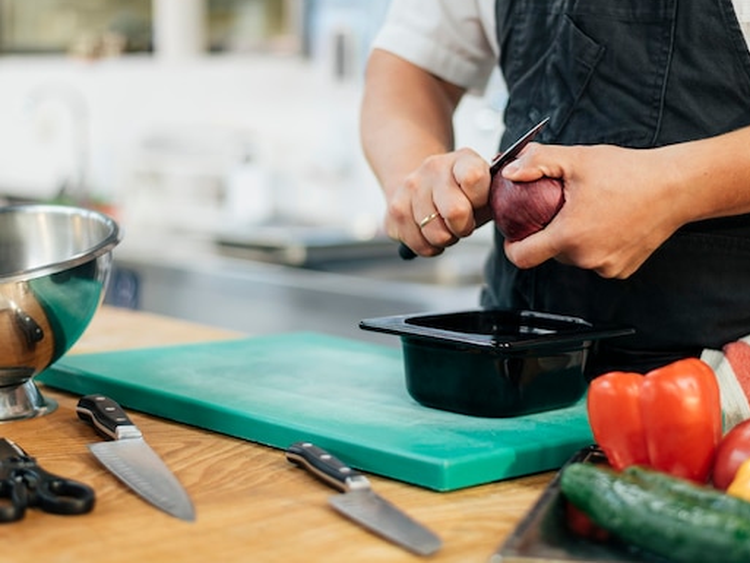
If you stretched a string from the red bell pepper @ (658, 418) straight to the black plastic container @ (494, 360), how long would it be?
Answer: 0.20 m
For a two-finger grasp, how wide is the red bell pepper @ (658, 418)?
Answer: 0.09 m
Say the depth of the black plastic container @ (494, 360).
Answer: 1.49 m
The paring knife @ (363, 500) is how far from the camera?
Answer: 1.30 m
